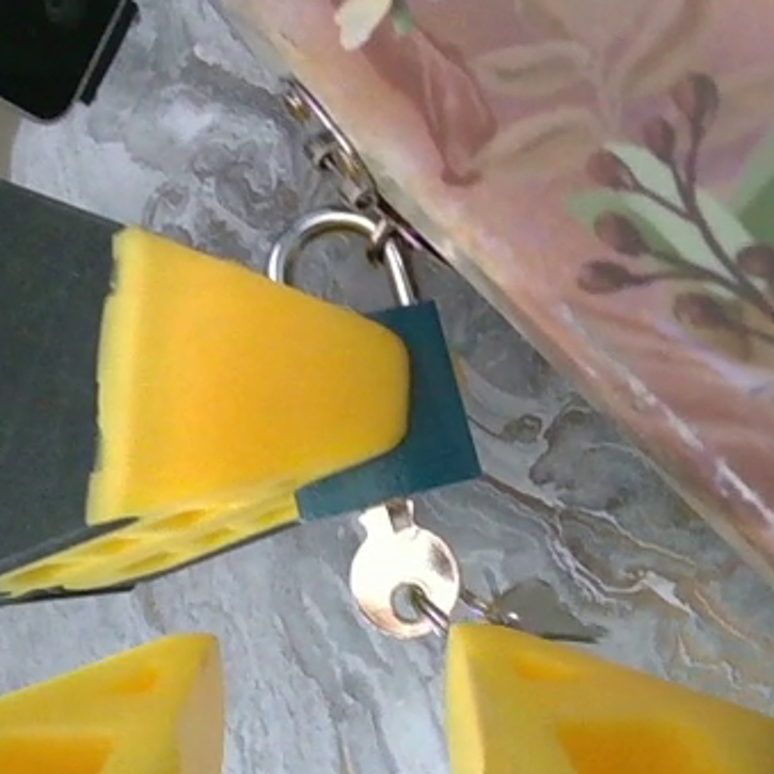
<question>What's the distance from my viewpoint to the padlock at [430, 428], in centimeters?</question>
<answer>11 centimeters</answer>
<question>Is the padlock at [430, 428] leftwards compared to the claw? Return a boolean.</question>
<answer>false</answer>
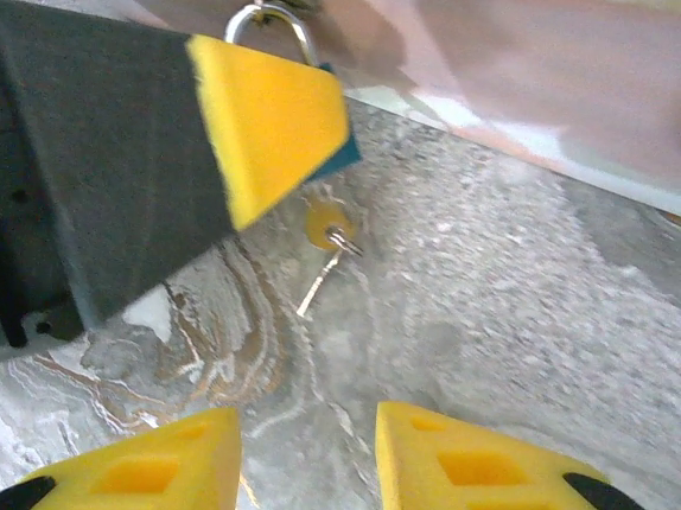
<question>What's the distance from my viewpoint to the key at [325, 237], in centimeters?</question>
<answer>15 centimeters</answer>
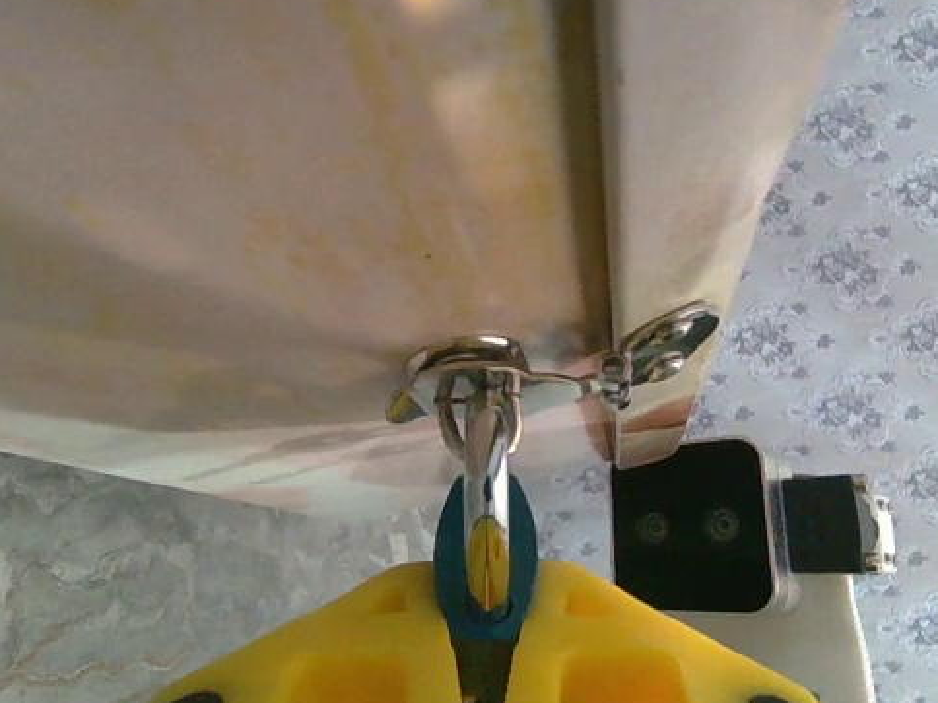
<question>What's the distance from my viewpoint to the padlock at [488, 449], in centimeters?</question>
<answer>8 centimeters</answer>
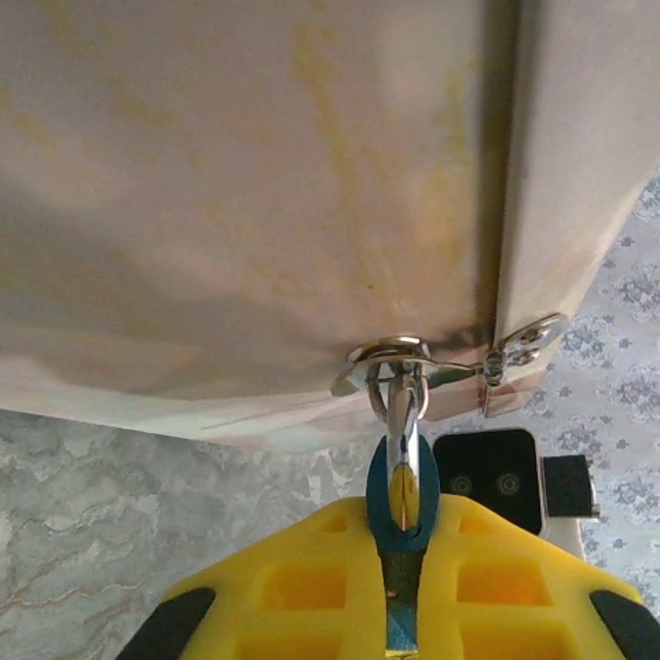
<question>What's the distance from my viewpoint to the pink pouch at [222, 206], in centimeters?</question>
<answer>6 centimeters</answer>
